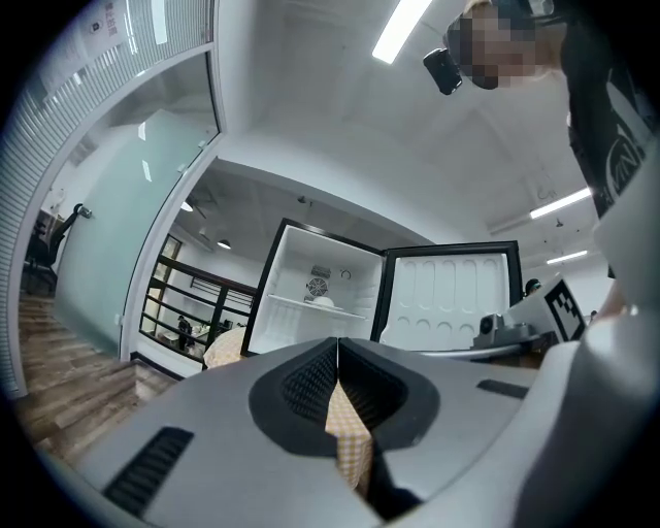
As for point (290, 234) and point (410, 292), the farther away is point (290, 234).
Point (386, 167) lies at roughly 194.5 cm from the camera.
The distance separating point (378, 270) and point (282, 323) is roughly 45.5 cm.
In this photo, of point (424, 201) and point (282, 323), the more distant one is point (424, 201).
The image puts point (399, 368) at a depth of 6.4 cm.
